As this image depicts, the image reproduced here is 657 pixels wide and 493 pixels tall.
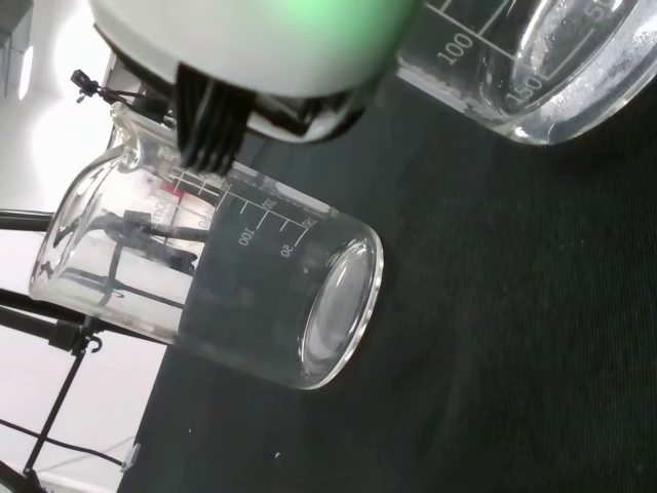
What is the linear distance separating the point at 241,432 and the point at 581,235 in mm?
191

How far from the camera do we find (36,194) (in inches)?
177.70

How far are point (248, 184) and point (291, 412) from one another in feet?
0.28

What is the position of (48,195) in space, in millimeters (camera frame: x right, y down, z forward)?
(-2014, -371, 4510)

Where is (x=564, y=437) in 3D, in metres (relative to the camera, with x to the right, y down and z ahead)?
(0.040, 0.033, 0.108)

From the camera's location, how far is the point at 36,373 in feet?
9.28

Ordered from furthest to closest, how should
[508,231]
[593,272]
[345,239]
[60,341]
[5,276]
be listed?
[5,276] → [60,341] → [345,239] → [508,231] → [593,272]

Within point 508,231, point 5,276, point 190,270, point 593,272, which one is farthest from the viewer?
point 5,276

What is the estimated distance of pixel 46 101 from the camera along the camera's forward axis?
4677 millimetres

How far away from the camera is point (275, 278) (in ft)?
0.68

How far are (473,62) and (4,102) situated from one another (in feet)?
17.40

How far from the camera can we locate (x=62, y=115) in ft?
15.20

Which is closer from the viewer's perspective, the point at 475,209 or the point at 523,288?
the point at 523,288

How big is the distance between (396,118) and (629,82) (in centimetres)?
14.1

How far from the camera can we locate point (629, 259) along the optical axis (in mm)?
111

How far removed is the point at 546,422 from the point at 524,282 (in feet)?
0.11

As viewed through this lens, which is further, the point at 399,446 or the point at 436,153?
the point at 436,153

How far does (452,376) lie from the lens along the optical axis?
0.15m

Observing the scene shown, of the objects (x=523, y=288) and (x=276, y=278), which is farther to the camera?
(x=276, y=278)

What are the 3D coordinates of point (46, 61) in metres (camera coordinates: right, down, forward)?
(-2.162, -1.419, 4.812)

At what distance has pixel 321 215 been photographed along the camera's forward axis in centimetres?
21.2

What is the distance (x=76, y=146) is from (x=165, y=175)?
4809mm

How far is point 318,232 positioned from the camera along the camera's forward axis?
21.2 centimetres
